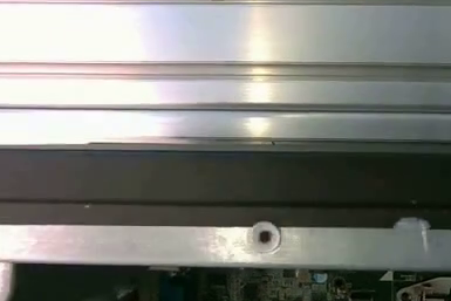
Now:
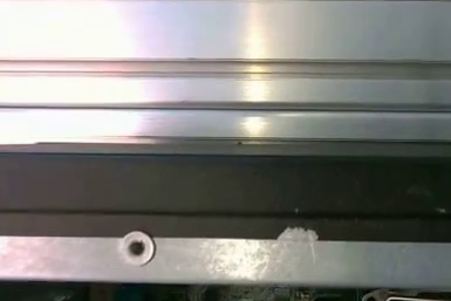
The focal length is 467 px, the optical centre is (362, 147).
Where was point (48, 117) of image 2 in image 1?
[87, 118]
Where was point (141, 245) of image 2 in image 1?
[267, 234]
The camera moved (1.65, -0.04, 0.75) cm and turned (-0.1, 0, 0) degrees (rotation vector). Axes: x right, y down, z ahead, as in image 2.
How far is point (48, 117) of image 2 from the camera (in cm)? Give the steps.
Match in image 1: (87, 118)
Lens distortion: too large to triangulate
Depth by eye ≈ 24.3 cm
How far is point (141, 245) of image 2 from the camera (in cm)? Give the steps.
Match in image 1: (267, 234)
Lens distortion: small
Corrected for the turn = (267, 234) rotated by (0.1, 0, 0) degrees = (267, 233)
Shift in x = 267 − 141 = 126 px
Pixels from centre = 267 − 362 = -95 px
Depth = (focal length × move right − pixels from centre × move ahead) / shift = (467 × 1.65 − (-95) × 0.75) / 126 = (770.55 − (-71.25)) / 126 = 841.8 / 126 = 6.7 cm
